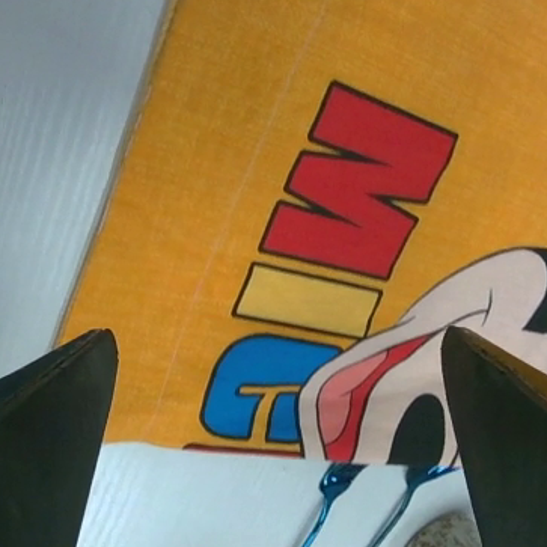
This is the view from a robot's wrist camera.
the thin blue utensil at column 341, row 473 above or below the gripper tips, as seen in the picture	below
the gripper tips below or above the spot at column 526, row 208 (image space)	below
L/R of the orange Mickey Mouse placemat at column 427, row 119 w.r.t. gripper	right
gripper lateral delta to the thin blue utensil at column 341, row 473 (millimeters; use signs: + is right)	39
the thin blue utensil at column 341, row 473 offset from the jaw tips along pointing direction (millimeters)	50
